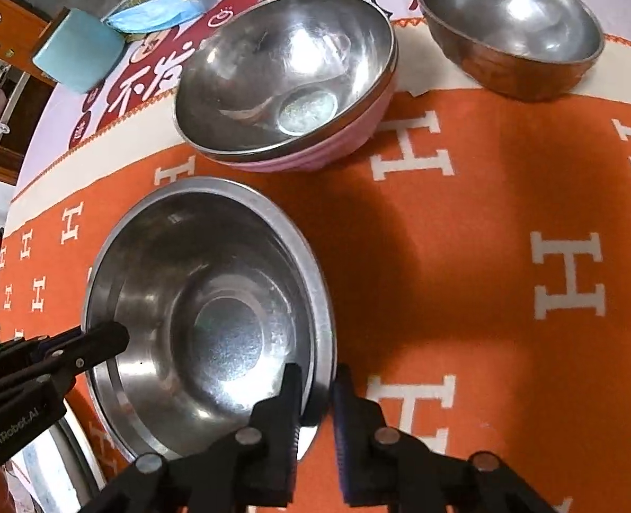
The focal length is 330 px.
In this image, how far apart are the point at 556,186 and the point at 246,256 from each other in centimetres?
17.5

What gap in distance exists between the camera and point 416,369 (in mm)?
150

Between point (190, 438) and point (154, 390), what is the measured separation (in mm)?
35

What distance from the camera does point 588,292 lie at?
0.12 m

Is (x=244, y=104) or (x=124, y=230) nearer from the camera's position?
(x=124, y=230)

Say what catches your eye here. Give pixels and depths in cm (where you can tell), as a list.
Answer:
- pink bowl (287,76): 17.1 cm
- smaller steel bowl (510,29)

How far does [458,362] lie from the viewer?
0.471 feet

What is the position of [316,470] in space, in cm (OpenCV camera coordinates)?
(0.0, 12.1, 15.5)

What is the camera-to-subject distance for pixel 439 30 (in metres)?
0.13

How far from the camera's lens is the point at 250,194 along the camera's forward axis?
0.13 meters

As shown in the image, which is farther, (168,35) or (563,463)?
(168,35)

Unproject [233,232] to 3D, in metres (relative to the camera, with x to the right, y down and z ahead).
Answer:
(-0.041, -0.012, 0.157)

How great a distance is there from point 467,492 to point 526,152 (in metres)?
0.17

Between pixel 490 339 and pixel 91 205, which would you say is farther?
pixel 91 205

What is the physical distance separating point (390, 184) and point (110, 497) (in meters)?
0.18

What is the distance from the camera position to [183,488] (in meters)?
0.06

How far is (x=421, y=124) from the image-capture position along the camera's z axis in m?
0.18

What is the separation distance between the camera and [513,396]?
0.13 meters
